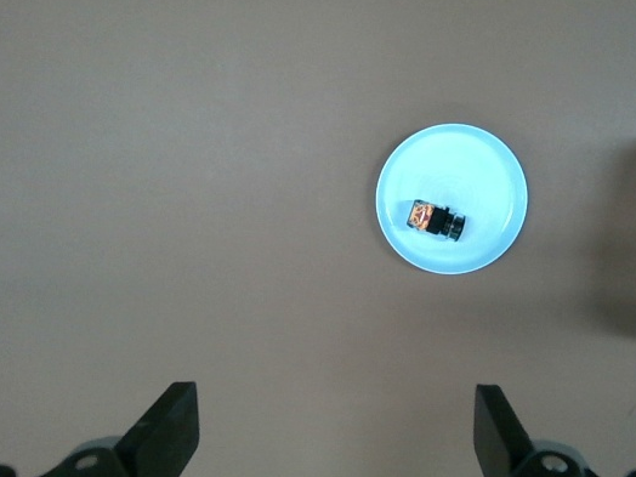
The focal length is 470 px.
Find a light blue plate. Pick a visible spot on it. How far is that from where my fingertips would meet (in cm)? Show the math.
Where the fingertips would meet: at (336, 409), depth ≈ 16.4 cm
Light blue plate: at (456, 166), depth ≈ 59.1 cm
Ahead = object depth - fingertip depth = 59.1 - 16.4 = 42.7 cm
Right of the fingertips ≈ 12.5 cm
Down from the fingertips ≈ -14.4 cm
Total distance = √(ahead² + right² + down²) = √(42.7² + 12.5² + (-14.4)²) = 46.8 cm
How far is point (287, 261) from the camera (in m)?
0.615
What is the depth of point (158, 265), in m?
0.622
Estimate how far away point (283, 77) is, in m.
0.591
